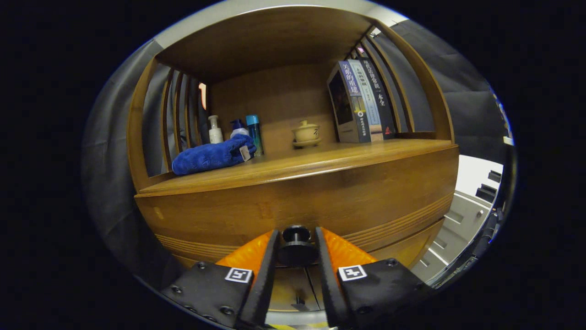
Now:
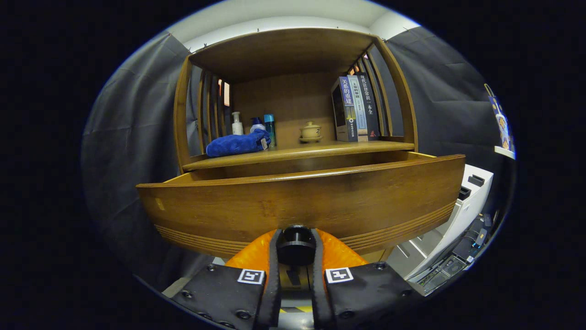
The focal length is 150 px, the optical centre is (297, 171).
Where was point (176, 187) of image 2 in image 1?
moved
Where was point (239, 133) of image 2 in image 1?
[217, 141]
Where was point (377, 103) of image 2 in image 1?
[388, 92]
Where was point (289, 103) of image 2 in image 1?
[277, 100]
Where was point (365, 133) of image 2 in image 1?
[379, 129]
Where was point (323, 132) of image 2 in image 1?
[322, 133]
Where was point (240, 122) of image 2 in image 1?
[218, 127]
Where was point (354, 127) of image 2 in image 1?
[365, 122]
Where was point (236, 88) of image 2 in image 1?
[214, 88]
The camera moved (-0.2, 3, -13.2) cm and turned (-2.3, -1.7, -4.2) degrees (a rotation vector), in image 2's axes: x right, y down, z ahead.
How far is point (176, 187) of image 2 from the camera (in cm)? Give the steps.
Match in image 1: it moved, so can't triangulate
Depth ≈ 14.2 cm
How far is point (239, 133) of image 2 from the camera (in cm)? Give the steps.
Match in image 1: (217, 141)
Lens distortion: too large to triangulate
Depth ≈ 59.9 cm
